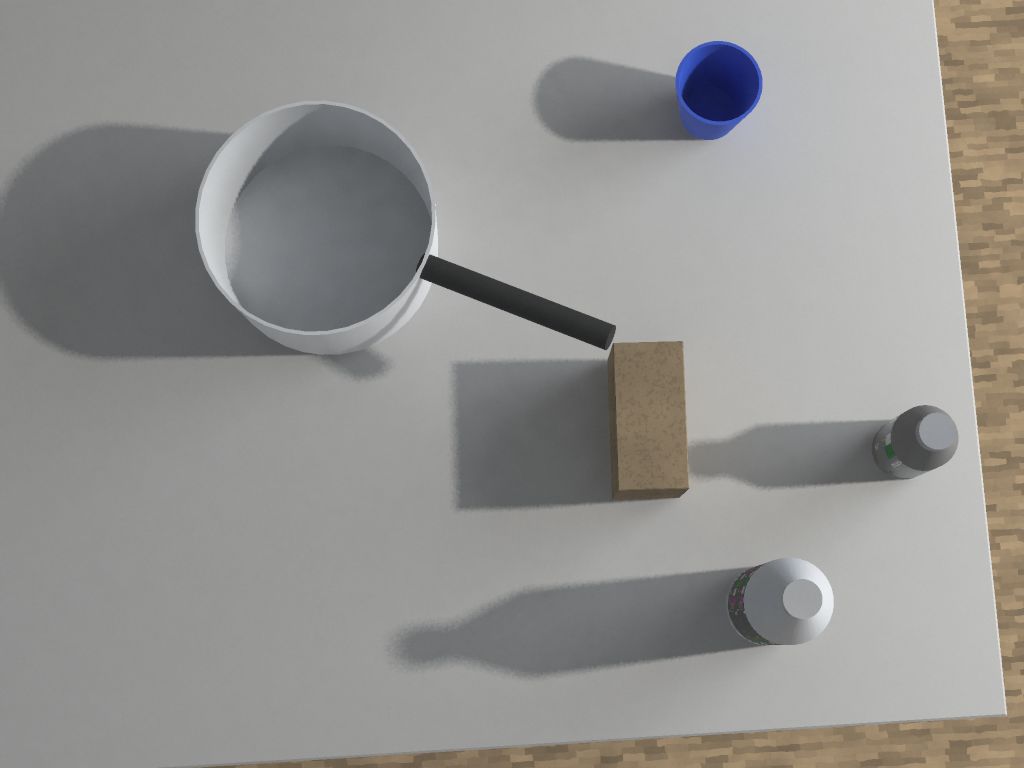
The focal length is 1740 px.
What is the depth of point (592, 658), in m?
1.504
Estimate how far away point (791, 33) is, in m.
1.588
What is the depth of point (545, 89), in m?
1.581
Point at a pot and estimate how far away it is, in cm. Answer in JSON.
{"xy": [338, 234], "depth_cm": 155.7}
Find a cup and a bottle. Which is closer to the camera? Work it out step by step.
Cup: pixel (716, 88), depth ≈ 157.6 cm
Bottle: pixel (915, 442), depth ≈ 141.9 cm
Compare the depths: 141.9 < 157.6
Answer: bottle
